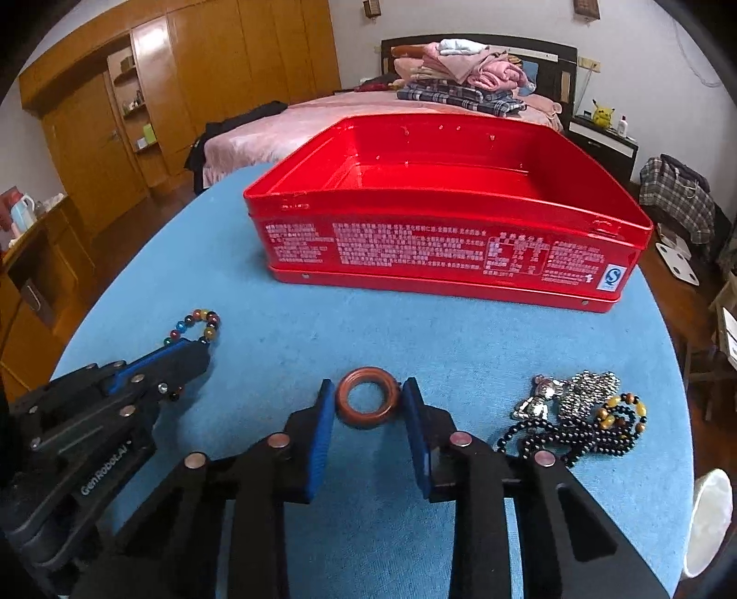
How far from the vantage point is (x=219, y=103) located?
6.492 feet

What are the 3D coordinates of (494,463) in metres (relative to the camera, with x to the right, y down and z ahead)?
(0.033, 0.039, 0.062)

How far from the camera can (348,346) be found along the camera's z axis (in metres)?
0.147

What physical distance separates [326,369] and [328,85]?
377.5cm

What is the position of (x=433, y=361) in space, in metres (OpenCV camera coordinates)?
(0.032, 0.023, 0.135)

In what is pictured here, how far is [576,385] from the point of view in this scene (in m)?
0.105

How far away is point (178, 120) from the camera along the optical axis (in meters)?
1.794

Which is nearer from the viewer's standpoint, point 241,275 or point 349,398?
point 349,398

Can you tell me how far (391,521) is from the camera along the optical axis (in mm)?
89

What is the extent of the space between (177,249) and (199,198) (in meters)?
0.150

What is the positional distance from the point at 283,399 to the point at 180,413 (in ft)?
0.220

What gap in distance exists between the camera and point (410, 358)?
0.138 metres

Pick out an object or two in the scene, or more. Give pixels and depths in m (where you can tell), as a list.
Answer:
- brown ring [367,403]
- open red tin box [442,221]: 0.125 m
- white cup [710,521]

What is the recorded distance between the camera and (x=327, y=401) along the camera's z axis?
10.3 cm

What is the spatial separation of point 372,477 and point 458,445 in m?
0.049

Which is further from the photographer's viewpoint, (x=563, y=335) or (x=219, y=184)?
(x=219, y=184)

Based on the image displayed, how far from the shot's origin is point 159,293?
0.674 ft

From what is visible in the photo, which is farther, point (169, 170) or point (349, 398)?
point (169, 170)
